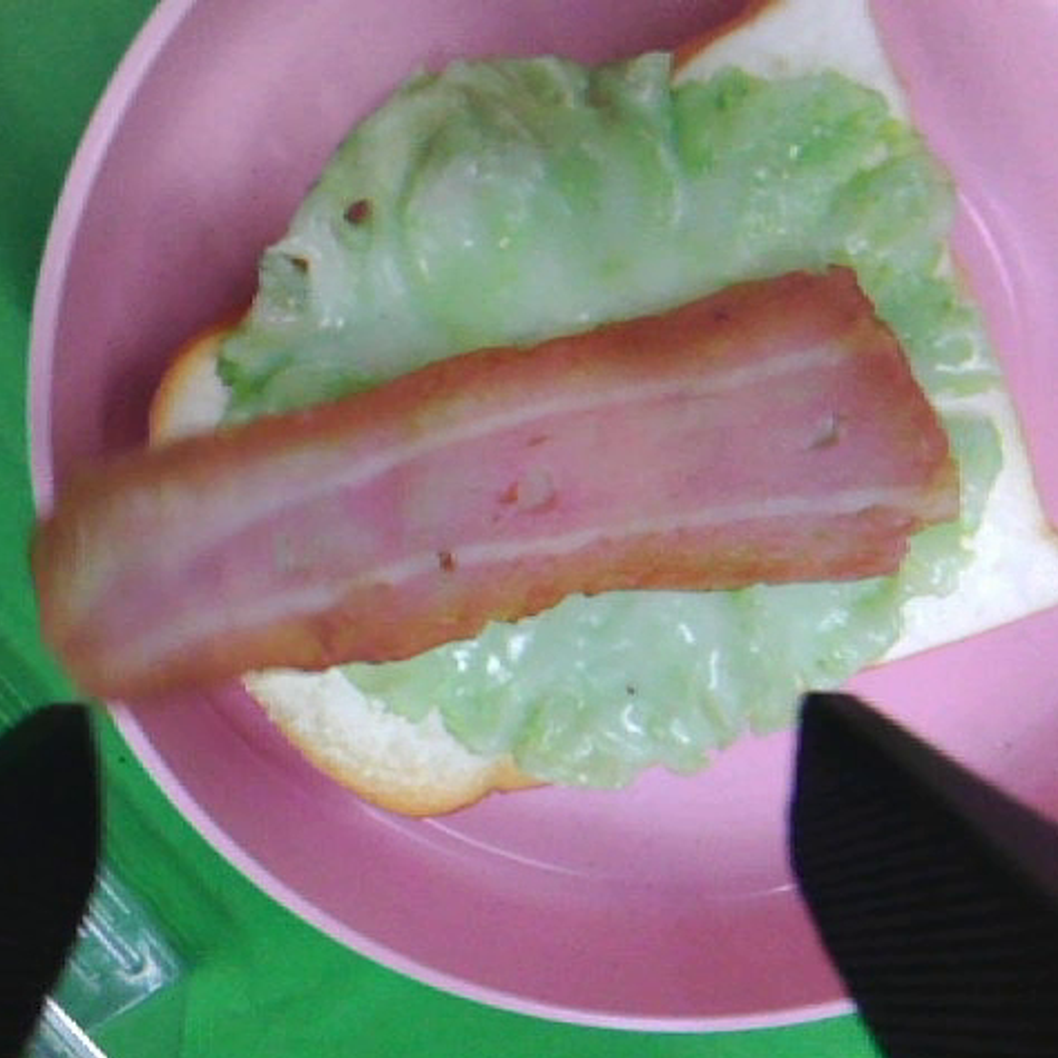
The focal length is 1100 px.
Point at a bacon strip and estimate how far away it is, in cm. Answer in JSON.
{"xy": [746, 436], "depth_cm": 14.4}
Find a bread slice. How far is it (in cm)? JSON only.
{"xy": [398, 764], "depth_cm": 19.4}
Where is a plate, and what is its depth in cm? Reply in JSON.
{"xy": [641, 905], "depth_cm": 21.1}
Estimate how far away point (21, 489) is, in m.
0.202
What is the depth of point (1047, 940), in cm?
7.6
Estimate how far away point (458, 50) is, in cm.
16.2
